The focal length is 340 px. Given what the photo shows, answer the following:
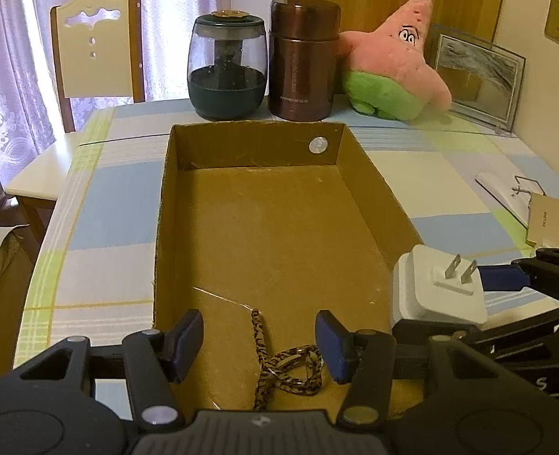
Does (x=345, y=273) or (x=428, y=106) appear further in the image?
(x=428, y=106)

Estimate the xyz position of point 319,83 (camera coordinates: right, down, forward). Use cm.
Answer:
(6.4, -22.7, 50.5)

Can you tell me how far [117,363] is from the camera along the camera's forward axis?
90mm

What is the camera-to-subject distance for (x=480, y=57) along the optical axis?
54.8 centimetres

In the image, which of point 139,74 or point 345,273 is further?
point 139,74

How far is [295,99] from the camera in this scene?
0.514 m

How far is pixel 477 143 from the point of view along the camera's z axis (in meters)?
0.550

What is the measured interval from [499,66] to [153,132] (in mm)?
675

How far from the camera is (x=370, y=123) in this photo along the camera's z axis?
0.549 m

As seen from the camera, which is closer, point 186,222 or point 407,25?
point 186,222

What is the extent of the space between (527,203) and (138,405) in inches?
21.34

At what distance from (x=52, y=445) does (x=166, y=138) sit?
474mm

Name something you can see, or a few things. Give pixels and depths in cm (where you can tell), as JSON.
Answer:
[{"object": "dark glass jar", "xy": [225, 74]}, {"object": "brown metal flask", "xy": [302, 61], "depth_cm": 47.4}, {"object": "pink star plush", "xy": [393, 70], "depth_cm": 48.8}, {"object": "chair", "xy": [95, 51], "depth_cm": 92.5}, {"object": "open cardboard box", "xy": [256, 128], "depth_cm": 39.6}, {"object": "tan card", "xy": [552, 222], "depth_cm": 36.0}]

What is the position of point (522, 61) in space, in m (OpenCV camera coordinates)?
(0.513, -0.346, 0.520)

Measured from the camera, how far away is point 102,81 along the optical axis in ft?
3.266

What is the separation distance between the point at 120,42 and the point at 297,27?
0.769 metres

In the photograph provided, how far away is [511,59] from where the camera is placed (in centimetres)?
52.7

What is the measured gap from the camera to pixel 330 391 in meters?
0.236
